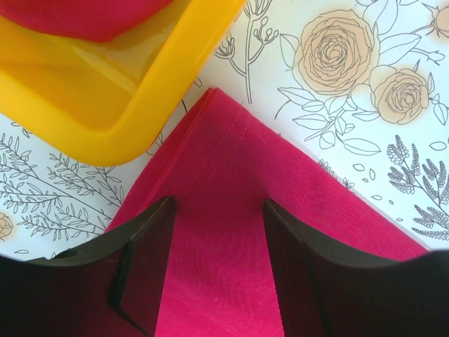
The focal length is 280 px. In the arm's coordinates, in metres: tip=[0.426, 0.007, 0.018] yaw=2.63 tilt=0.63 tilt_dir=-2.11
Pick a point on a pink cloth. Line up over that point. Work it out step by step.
Pink cloth: pixel (222, 161)
Where the gripper would land: (216, 202)
Offset right in the picture: about 0.003 m
Offset up in the picture: about 0.023 m
Picture right, in the arm's axes = (cos(yaw), sin(yaw)) = (cos(2.63), sin(2.63)) = (-0.872, 0.490)
Picture up, in the arm's axes = (-sin(yaw), cos(yaw)) = (-0.490, -0.872)
Move = offset right * picture right + offset up * picture up = 0.003 * (-0.872, 0.490) + 0.023 * (-0.490, -0.872) = (-0.014, -0.019) m
Goal = tip + move = (0.426, 0.007) + (-0.014, -0.019) = (0.412, -0.012) m
Distance to move = sqrt((-0.014)^2 + (-0.019)^2) = 0.024 m
Lined up already (within 0.02 m)? 0.024 >= 0.02, so no
